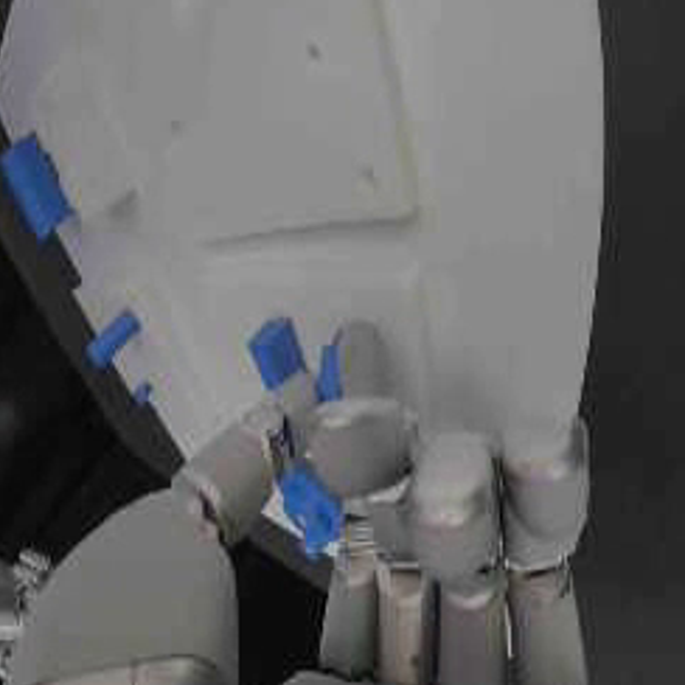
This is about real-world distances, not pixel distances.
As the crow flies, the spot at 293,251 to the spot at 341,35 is three inches.
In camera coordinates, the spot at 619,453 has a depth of five inches.
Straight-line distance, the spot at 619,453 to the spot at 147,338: eleven inches.
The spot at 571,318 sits four inches from the camera.
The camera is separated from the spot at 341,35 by three inches.
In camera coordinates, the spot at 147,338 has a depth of ten inches.
